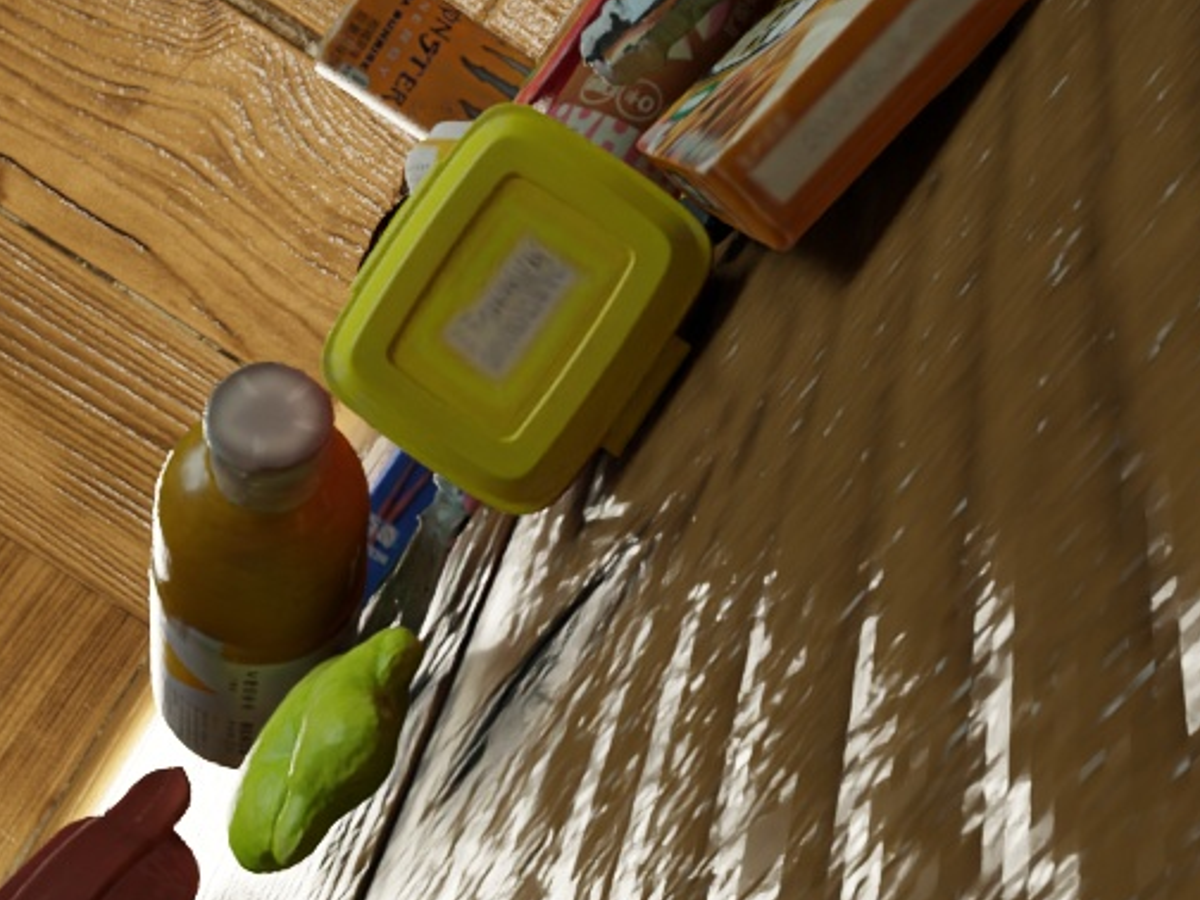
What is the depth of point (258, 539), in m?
0.66
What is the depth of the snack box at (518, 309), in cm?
57.8
